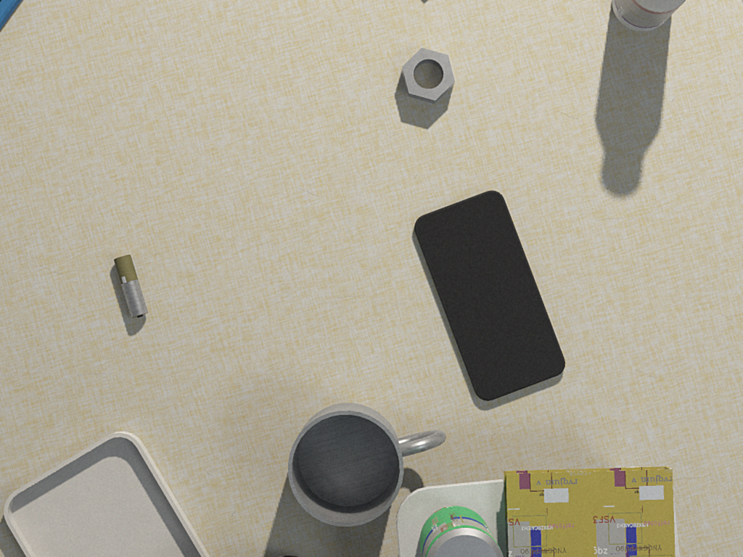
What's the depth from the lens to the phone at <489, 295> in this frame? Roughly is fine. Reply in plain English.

It's roughly 4 feet from the lens.

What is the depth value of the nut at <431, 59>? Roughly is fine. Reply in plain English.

The nut at <431, 59> sits about 4 feet away.

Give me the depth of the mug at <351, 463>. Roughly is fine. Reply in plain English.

Roughly 4 feet.

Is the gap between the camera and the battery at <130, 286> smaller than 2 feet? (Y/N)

N

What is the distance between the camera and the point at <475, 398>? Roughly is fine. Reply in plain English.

Depth: 4 feet.

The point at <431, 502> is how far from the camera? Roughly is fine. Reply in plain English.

The camera is 4 feet from the point at <431, 502>.

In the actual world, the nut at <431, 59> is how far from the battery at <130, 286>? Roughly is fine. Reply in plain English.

The distance is about 1 foot.

